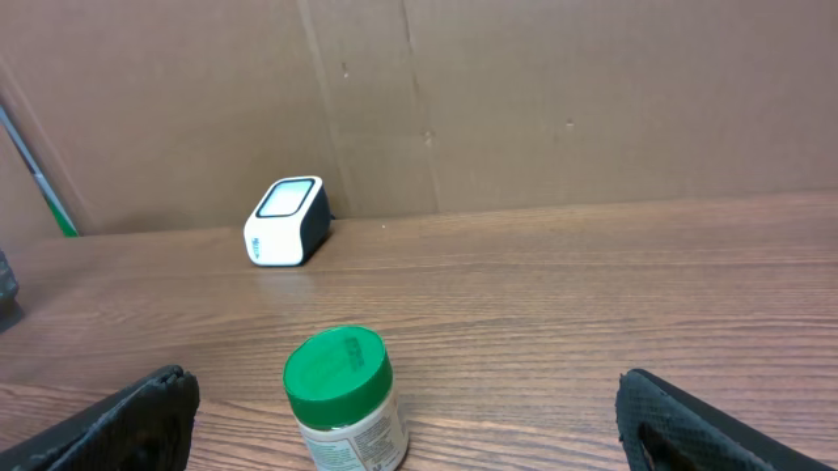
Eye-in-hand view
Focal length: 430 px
How much lateral travel brings the tool tip in line with the jar @ (338, 383)?

My estimate is 1.8 inches to the left.

Give me the range from the camera to the jar @ (338, 383).

Roughly 9.7 inches.

